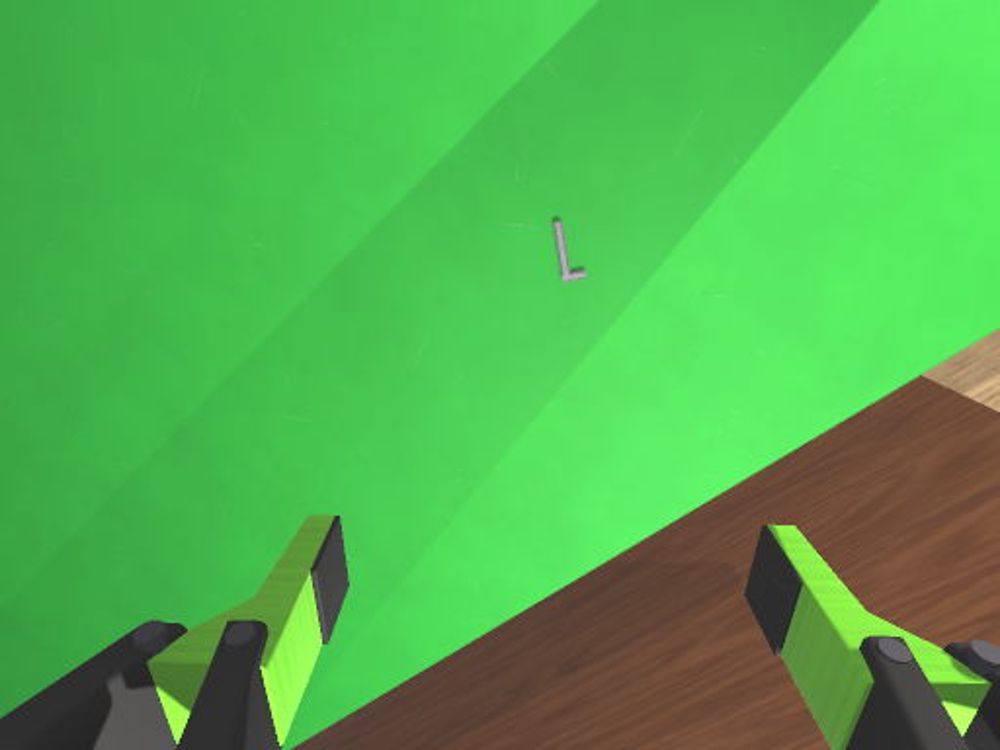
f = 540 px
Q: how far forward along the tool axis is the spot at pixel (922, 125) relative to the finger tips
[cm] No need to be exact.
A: 26 centimeters.
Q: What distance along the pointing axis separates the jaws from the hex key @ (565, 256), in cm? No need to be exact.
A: 26 centimeters.
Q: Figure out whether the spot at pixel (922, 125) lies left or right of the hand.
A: Right.
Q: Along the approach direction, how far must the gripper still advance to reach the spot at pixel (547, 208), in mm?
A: 274 millimeters.
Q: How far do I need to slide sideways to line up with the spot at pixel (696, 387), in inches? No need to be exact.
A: Right: 5 inches.
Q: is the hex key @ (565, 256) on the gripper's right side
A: Yes.
